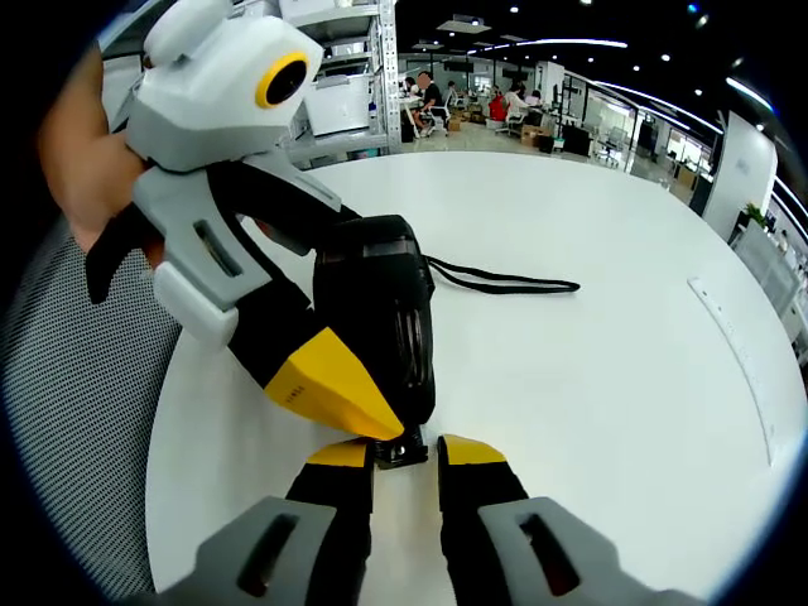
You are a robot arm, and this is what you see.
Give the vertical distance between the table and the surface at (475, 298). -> The surface at (475, 298) is 0.000 meters above the table.
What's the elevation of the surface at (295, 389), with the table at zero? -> Relative to the table, the height of the surface at (295, 389) is 0.065 meters.
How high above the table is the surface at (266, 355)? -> The surface at (266, 355) is 0.075 meters above the table.
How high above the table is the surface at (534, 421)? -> Relative to the table, the height of the surface at (534, 421) is 0.000 meters.
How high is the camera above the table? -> The lens's height over the table is 0.137 meters.
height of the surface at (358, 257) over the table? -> Relative to the table, the height of the surface at (358, 257) is 0.080 meters.
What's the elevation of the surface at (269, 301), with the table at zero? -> The surface at (269, 301) is 0.084 meters above the table.
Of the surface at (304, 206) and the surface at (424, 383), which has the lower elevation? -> Of the surface at (304, 206) and the surface at (424, 383), the surface at (424, 383) is lower.
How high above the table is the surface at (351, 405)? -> The surface at (351, 405) is 0.058 meters above the table.
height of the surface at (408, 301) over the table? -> Relative to the table, the height of the surface at (408, 301) is 0.070 meters.
